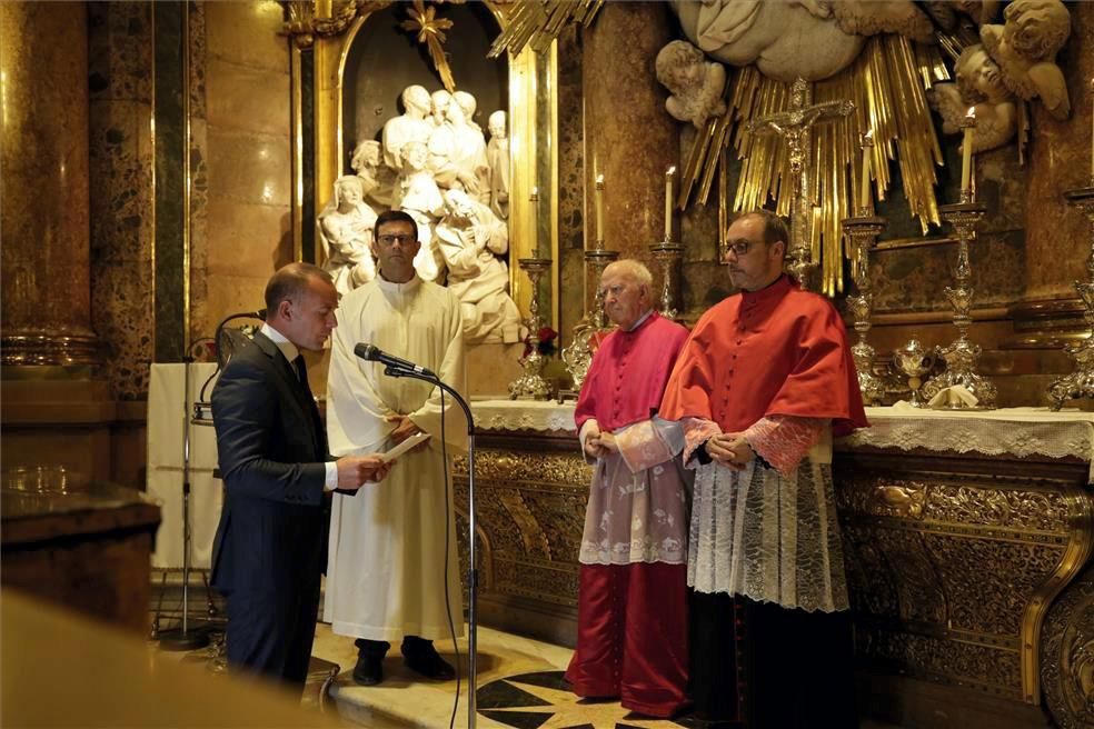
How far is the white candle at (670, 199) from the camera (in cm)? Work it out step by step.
Edge pixels: (671, 165), (667, 243)
Real size ≈ 36.8 cm
Size in the image = √((671 - 667)² + (243 - 165)²) = 78 px
Focal length ≈ 1060 px
Distance from the camera = focal length · real size / size in the image = 1060 · 36.8 / 78 = 500.1 cm
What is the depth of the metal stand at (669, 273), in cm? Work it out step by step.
Edge pixels: (668, 240), (664, 315)
Real size ≈ 36.7 cm
Size in the image = √((668 - 664)² + (315 - 240)²) = 75 px
Distance from the camera = focal length · real size / size in the image = 1060 · 36.7 / 75 = 518.7 cm
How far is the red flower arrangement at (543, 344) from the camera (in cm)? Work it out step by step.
Edge pixels: (523, 342), (555, 342)
Real size ≈ 19.0 cm
Size in the image = 555 - 523 = 32 px
Distance from the camera = focal length · real size / size in the image = 1060 · 19.0 / 32 = 629.4 cm
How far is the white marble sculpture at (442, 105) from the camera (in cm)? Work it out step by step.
Edge pixels: (440, 89), (440, 125)
Real size ≈ 25.5 cm
Size in the image = 125 - 89 = 36 px
Distance from the camera = focal length · real size / size in the image = 1060 · 25.5 / 36 = 750.8 cm
